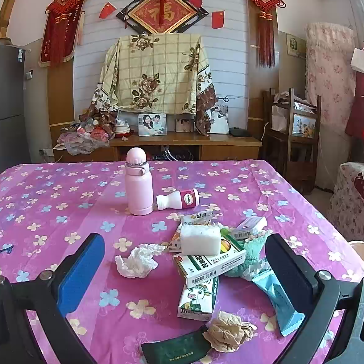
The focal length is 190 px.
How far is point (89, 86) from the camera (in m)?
1.533
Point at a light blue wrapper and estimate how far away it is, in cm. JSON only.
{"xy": [278, 300], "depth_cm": 22.4}
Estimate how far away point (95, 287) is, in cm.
26.7
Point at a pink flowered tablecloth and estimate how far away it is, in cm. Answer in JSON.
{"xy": [30, 203], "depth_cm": 49.0}
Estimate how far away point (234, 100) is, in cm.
171.4
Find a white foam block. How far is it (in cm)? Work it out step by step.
Pixel: (200, 239)
Edges: (180, 239), (221, 239)
Apparent size = 221 − 180 = 41 px
Physical size ≈ 5.9 cm
Depth = focal length × physical size ÷ apparent size = 190 × 5.9 ÷ 41 = 27.3 cm
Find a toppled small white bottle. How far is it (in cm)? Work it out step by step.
Pixel: (179, 200)
Edges: (156, 202), (199, 197)
Apparent size = √((199 − 156)² + (202 − 197)²) = 43 px
Physical size ≈ 11.3 cm
Depth = focal length × physical size ÷ apparent size = 190 × 11.3 ÷ 43 = 49.9 cm
